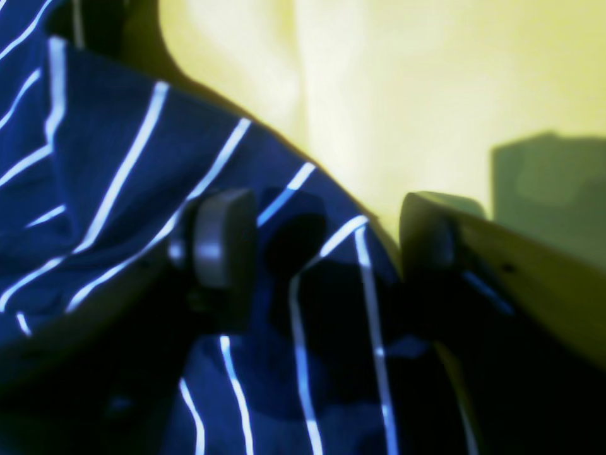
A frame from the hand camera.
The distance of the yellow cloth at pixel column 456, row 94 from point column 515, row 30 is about 0.024 m.
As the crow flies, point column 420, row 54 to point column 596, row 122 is 0.056 m.
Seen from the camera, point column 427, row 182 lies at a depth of 0.112 m.
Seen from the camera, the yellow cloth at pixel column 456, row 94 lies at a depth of 0.107 m.
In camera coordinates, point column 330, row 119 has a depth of 0.121 m.
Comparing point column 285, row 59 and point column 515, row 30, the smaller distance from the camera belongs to point column 515, row 30.
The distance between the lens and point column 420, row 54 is 0.110 m.
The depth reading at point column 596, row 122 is 0.096 m.
